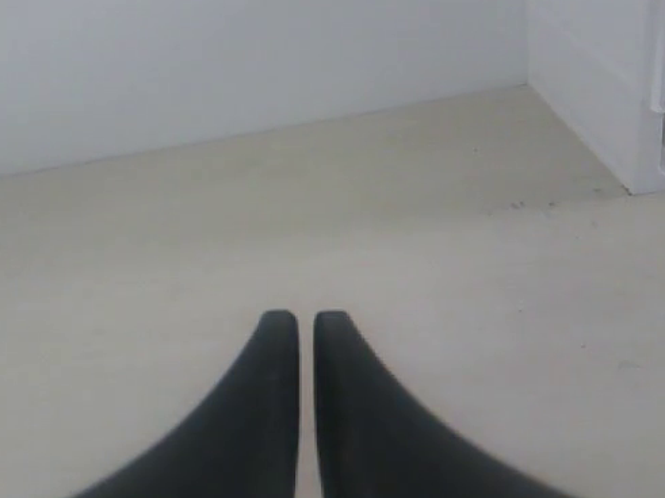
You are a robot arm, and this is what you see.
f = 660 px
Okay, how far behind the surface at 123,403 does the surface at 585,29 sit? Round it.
0.09 metres
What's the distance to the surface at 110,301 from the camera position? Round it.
0.43 metres
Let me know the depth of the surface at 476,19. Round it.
0.54 metres
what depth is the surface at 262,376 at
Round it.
0.09 metres
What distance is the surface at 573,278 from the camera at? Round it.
0.38 metres
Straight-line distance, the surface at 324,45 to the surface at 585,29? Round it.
0.21 metres
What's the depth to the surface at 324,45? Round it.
0.55 metres
